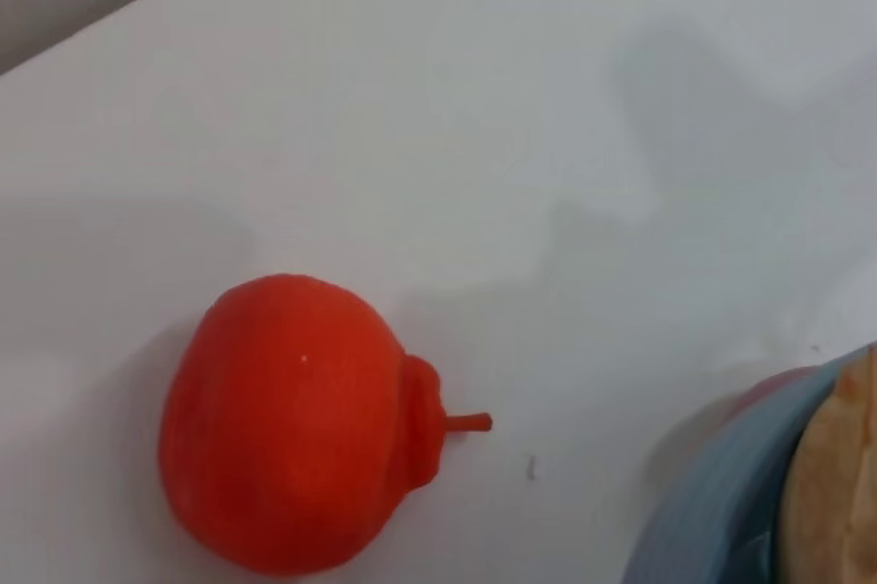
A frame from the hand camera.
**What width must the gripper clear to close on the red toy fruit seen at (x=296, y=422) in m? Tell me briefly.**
0.076 m or so.

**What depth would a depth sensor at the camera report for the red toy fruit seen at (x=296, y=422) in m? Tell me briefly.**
Maybe 0.249 m.

